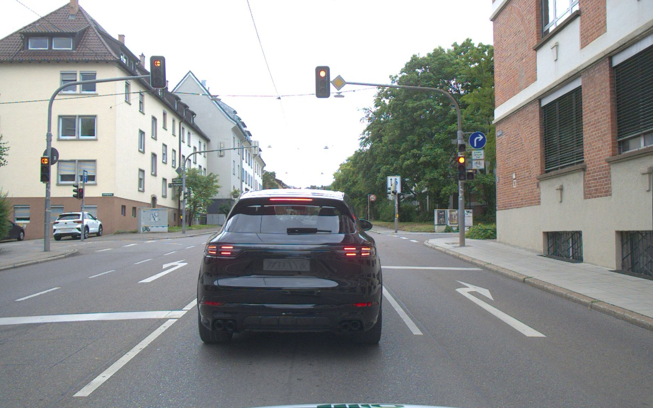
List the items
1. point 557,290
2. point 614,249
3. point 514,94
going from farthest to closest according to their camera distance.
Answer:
point 514,94 > point 614,249 > point 557,290

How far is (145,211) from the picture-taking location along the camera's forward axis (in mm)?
37760

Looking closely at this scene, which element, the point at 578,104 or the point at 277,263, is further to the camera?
the point at 578,104

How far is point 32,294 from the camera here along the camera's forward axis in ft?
32.9

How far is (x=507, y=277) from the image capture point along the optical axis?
1207 cm

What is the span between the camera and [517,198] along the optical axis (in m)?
18.1

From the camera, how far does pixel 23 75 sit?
37038mm

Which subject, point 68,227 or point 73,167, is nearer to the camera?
point 68,227

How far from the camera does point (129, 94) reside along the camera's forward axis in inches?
1579

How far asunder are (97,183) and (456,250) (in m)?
27.5

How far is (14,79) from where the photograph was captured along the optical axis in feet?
122

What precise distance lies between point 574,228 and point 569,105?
3144mm

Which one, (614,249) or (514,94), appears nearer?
(614,249)

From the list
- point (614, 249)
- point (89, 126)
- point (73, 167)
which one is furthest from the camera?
point (89, 126)

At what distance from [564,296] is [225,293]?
6.57 metres

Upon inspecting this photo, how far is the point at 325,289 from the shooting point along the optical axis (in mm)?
5379

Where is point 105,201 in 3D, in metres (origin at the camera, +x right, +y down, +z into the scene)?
(-15.15, 0.06, 36.76)

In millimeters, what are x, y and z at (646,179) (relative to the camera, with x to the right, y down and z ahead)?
(6257, -397, 10909)

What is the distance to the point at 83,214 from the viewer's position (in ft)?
99.3

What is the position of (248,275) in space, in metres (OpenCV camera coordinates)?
(-0.80, 0.68, 5.25)

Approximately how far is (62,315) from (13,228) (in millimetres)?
12408

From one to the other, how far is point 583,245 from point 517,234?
417cm

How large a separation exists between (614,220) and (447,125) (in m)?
30.7
